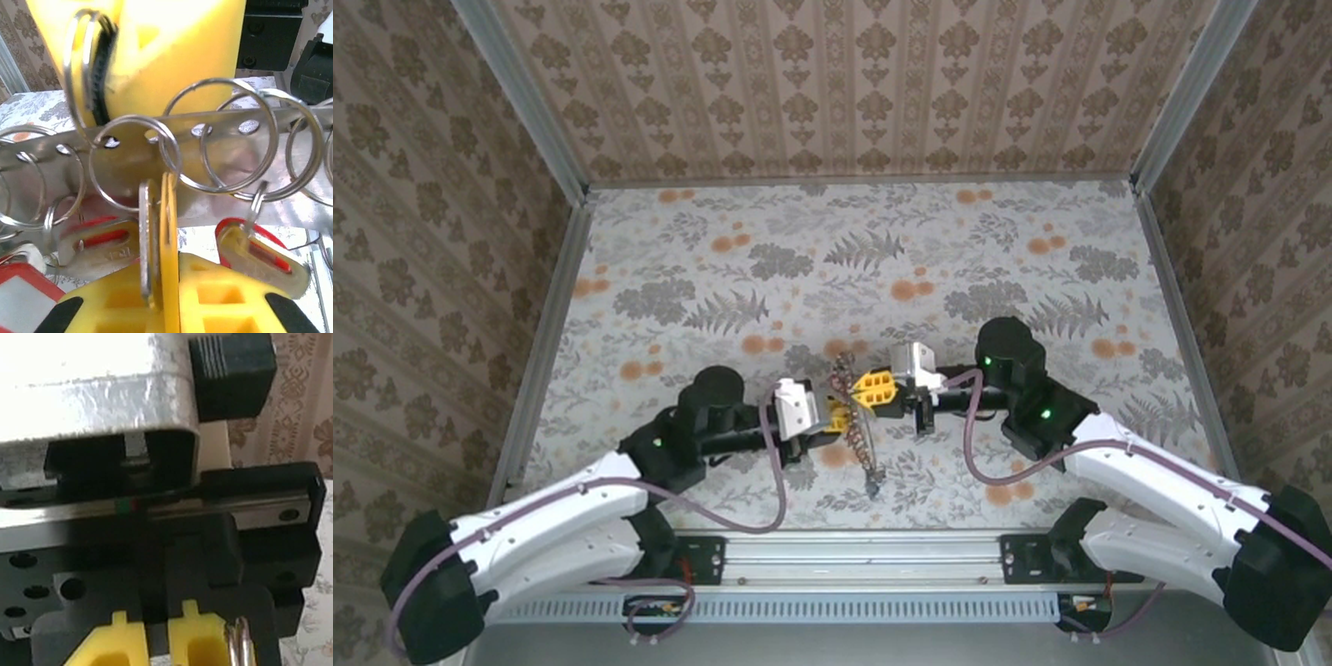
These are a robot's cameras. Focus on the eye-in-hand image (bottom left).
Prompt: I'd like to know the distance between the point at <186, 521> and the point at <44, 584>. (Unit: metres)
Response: 0.041m

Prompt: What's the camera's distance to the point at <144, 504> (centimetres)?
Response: 15.3cm

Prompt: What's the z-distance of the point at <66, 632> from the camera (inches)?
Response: 5.5in

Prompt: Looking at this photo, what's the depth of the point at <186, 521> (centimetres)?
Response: 15.0cm

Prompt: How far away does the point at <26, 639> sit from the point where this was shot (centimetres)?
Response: 43.2cm

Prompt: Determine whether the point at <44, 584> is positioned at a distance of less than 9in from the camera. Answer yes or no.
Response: Yes

